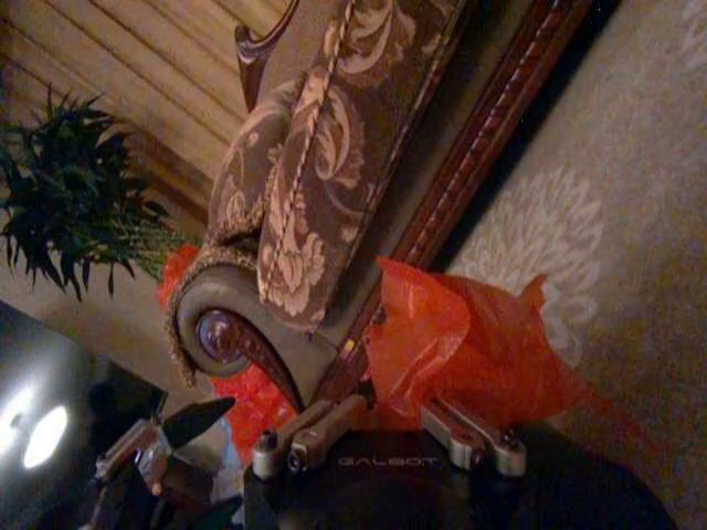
<question>Next: depth of the spot at (125, 69) minus depth of the leafy potted plant at pixel (78, 199). Use a full sentence.</question>
<answer>Along the viewing axis, the spot at (125, 69) lies beyond the leafy potted plant at pixel (78, 199) by 42 centimeters.</answer>
<question>Along the viewing direction, how far away is the spot at (227, 241)? Use a full sentence.</question>
<answer>From the lens, the spot at (227, 241) is about 98 centimeters away.</answer>
<question>farther from camera: the spot at (607, 60) or the spot at (251, 354)? Use a full sentence.</question>
<answer>Looking at the spot at (607, 60) and the spot at (251, 354), the one further back is the spot at (251, 354).</answer>
